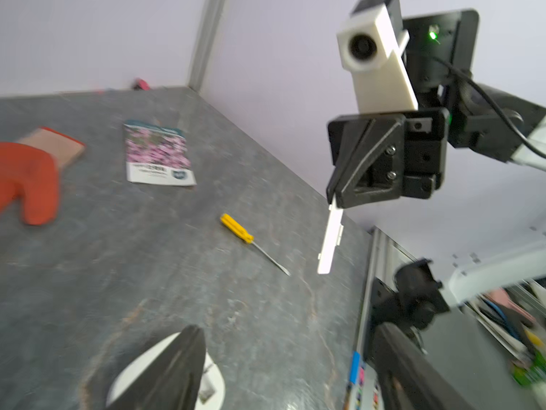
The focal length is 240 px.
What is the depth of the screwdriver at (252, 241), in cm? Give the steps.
Physical span: about 16.3 cm
Edge pixels: (222, 215), (290, 275)
Apparent span = sqrt((290 - 222)^2 + (275 - 215)^2) = 91 px
Distance = focal length * physical span / apparent span = 240 * 16.3 / 91 = 43.0 cm
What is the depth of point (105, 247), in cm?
32.6
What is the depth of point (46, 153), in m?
0.359
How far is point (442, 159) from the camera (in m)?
0.186
